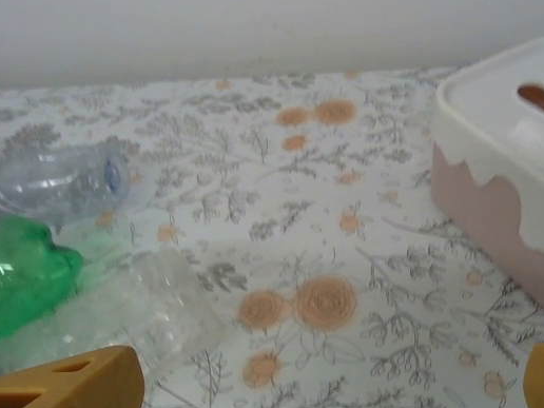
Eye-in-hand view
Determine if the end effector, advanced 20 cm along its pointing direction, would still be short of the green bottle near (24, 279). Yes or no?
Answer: No.
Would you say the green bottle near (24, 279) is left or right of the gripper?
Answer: Left.
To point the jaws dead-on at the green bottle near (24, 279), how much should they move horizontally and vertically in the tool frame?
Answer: Left by 17.5 cm; down by 6.4 cm.
